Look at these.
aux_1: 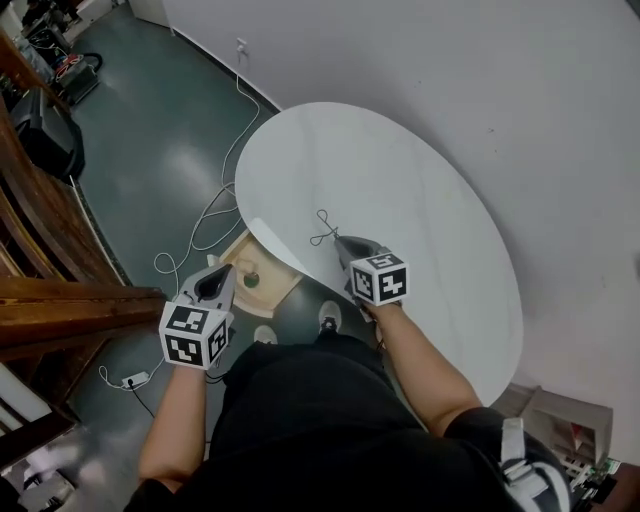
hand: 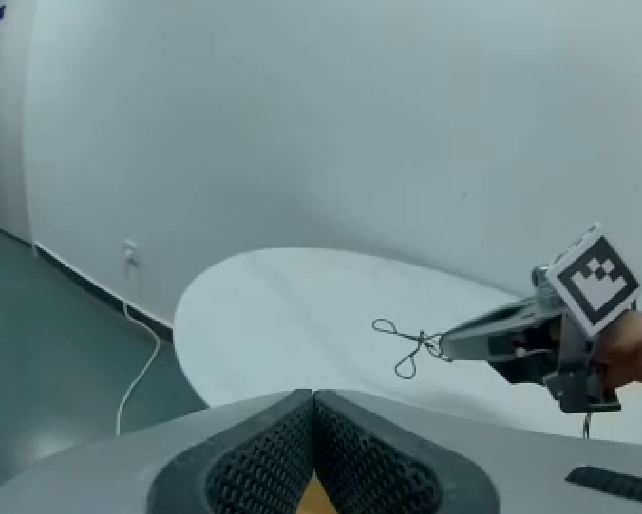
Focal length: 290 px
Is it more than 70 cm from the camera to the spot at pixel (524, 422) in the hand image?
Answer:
No
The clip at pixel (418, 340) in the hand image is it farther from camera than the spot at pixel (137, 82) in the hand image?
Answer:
No
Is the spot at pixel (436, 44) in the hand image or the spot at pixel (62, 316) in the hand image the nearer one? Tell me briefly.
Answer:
Pretty sure it's the spot at pixel (436, 44) in the hand image.
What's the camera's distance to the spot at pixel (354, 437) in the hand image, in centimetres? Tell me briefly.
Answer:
The camera is 8.5 cm from the spot at pixel (354, 437) in the hand image.
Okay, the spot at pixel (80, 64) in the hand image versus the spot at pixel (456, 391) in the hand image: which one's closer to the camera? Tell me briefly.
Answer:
The spot at pixel (456, 391) in the hand image is closer.
